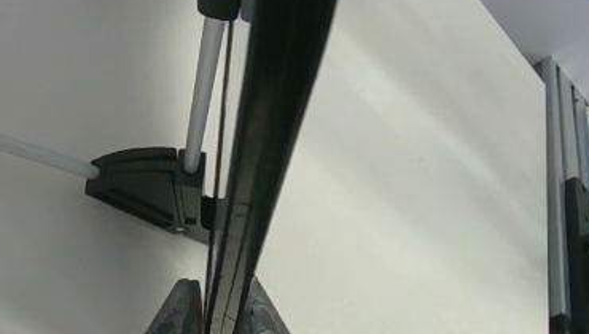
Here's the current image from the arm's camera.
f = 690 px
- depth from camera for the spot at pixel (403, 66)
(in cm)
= 49
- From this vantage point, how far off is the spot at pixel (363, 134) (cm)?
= 41
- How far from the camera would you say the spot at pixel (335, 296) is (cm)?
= 32
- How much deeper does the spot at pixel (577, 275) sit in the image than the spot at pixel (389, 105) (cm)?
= 8
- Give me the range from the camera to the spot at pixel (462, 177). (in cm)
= 48
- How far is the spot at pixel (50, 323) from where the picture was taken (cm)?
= 20
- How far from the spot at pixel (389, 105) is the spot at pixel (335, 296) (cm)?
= 17
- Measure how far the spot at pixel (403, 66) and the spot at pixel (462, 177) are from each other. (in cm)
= 9
